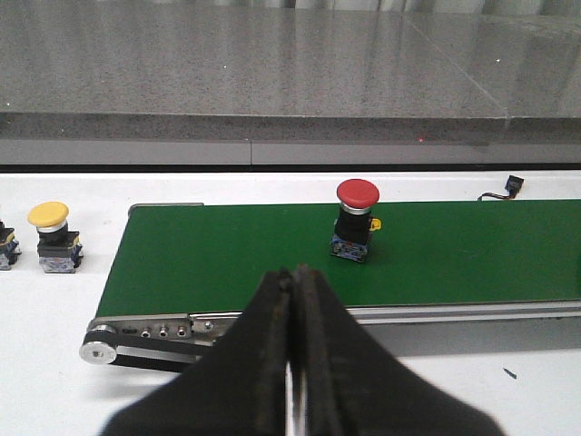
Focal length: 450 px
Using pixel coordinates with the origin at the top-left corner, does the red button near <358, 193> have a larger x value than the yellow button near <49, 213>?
yes
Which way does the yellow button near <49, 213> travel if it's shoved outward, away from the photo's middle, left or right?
left
